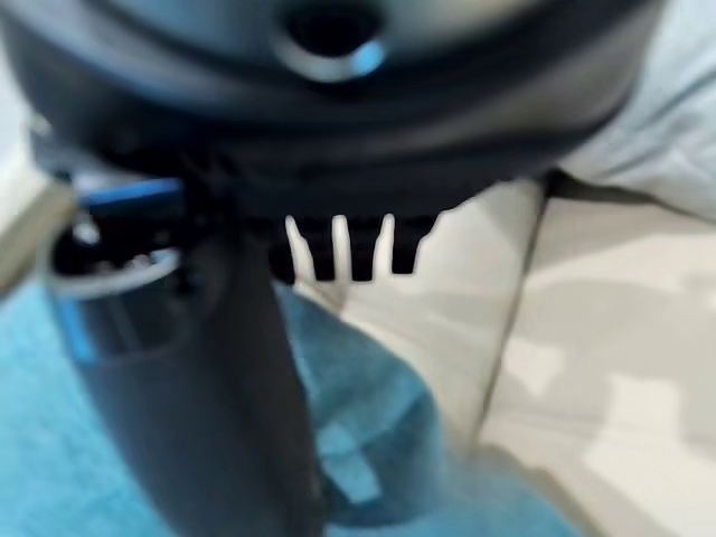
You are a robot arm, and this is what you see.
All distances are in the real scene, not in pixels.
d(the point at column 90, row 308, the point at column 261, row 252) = 3 centimetres
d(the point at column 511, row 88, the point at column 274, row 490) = 8 centimetres
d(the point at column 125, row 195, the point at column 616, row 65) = 7 centimetres
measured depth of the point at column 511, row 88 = 5 centimetres
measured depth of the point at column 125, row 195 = 5 centimetres
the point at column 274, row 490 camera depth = 7 centimetres
